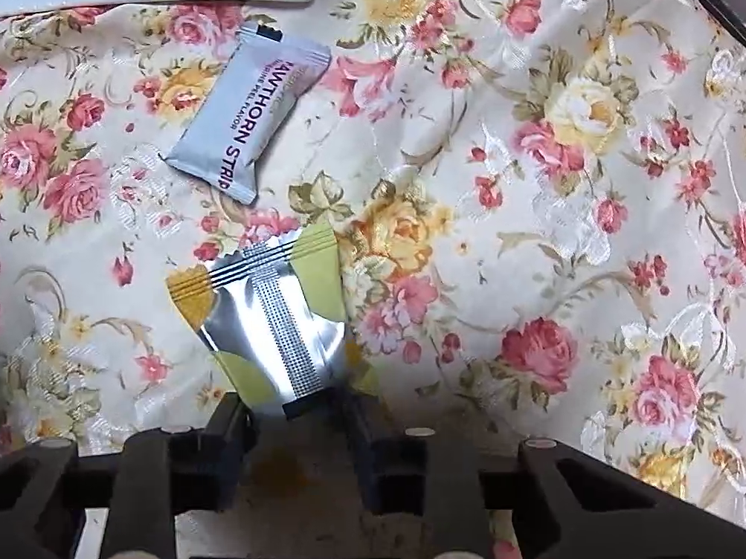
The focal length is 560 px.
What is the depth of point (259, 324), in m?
0.145
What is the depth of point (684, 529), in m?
0.054
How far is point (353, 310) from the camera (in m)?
0.171
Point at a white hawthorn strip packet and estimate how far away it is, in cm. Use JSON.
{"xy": [271, 68], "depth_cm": 17.8}
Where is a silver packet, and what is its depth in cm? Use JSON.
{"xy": [268, 305], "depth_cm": 14.6}
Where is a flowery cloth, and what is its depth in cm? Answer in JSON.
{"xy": [598, 242], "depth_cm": 16.3}
